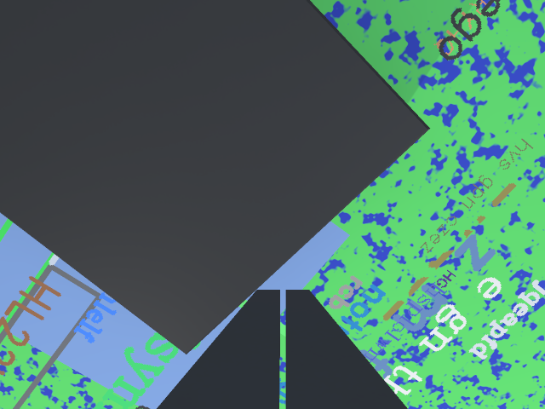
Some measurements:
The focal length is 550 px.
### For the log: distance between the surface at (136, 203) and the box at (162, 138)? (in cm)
2.3 cm

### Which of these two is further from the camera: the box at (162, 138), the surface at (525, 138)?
the surface at (525, 138)

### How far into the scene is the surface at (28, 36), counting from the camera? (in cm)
15.6 cm

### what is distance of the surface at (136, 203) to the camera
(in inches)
6.8 in

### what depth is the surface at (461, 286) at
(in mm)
222 mm

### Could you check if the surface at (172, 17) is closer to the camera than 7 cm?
no

